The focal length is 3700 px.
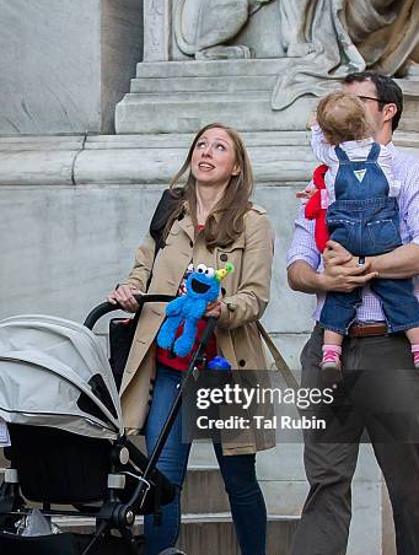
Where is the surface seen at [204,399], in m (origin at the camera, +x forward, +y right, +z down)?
(12.81, -0.02, 0.42)

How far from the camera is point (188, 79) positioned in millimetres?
17202

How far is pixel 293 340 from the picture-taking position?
1635 cm

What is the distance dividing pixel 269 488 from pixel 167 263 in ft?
9.99

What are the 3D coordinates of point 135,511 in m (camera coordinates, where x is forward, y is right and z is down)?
(12.20, -0.24, 0.77)

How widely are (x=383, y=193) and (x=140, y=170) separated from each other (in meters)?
4.74

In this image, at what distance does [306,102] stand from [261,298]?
13.0 ft

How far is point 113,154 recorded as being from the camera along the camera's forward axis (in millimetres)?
17019

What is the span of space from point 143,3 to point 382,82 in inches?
208

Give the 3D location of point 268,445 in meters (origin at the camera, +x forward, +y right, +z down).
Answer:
(13.19, 0.21, 0.60)

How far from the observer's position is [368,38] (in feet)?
57.5

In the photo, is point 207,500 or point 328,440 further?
point 207,500

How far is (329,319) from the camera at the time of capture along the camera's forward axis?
12104 mm

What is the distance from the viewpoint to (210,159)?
13.2 m

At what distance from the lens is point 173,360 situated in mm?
12893

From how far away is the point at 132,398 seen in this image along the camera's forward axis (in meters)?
12.9

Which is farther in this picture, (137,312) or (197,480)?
(197,480)

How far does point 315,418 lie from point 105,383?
27.8 inches

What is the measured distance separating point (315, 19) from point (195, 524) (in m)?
3.29

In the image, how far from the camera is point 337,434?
12187 mm
